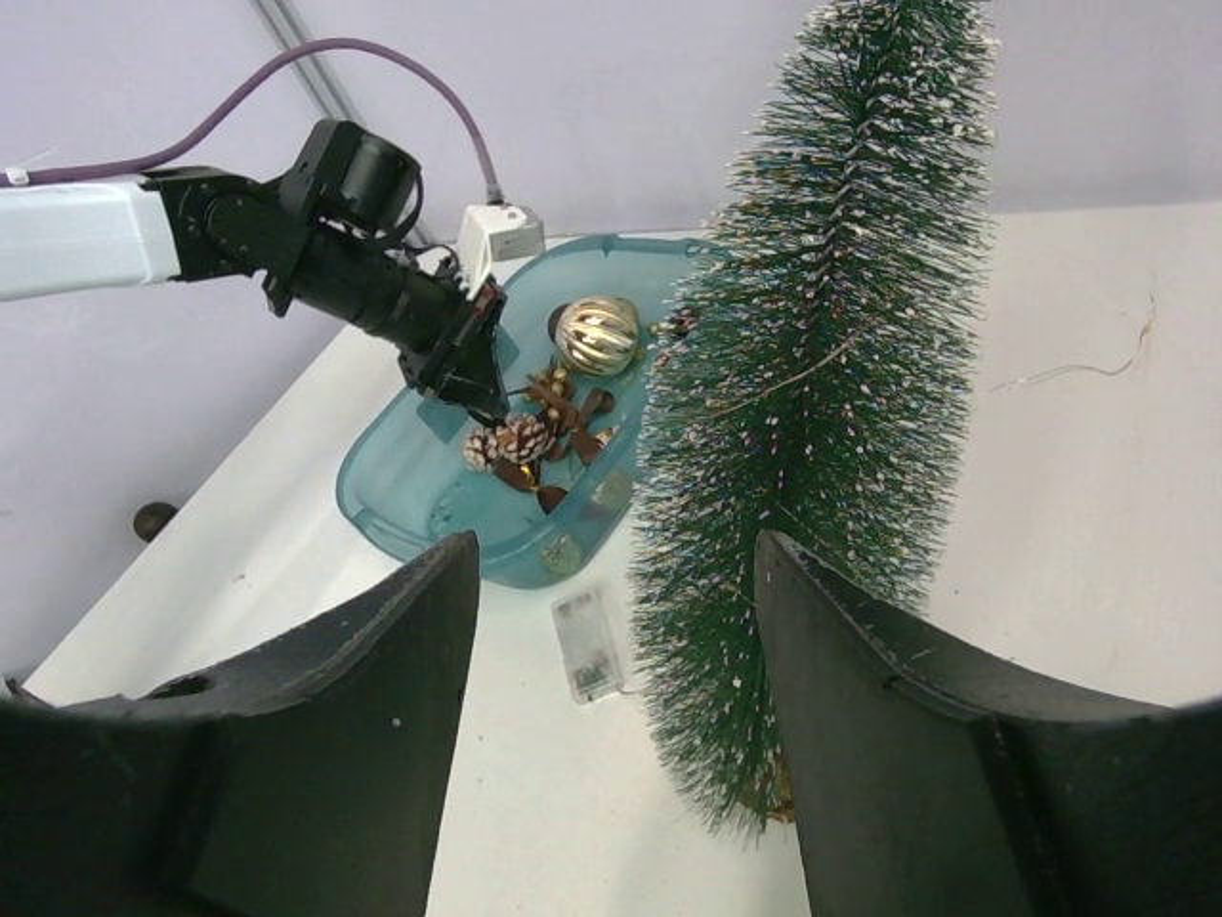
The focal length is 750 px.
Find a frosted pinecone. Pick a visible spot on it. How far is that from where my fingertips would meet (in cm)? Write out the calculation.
Where the fingertips would meet: pixel (613, 547), depth ≈ 14.9 cm
Frosted pinecone: pixel (524, 440), depth ≈ 64.4 cm
Forward = object depth − fingertip depth = 64.4 − 14.9 = 49.5 cm
Right of the fingertips ≈ -8.1 cm
Down from the fingertips ≈ -3.7 cm
Straight-line distance = √(forward² + right² + down²) = √(49.5² + (-8.1)² + (-3.7)²) = 50.3 cm
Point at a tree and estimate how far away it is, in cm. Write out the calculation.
Pixel: (808, 409)
Edge pixels: (649, 386), (965, 431)
Apparent size = √((965 − 649)² + (431 − 386)²) = 319 px
True size ≈ 9.7 cm
Distance from the camera = focal length × true size / apparent size = 750 × 9.7 / 319 = 22.8 cm
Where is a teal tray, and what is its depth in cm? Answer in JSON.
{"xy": [405, 488], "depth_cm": 66.4}
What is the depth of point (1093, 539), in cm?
44.6
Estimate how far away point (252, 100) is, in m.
0.88
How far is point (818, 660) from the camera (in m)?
0.10
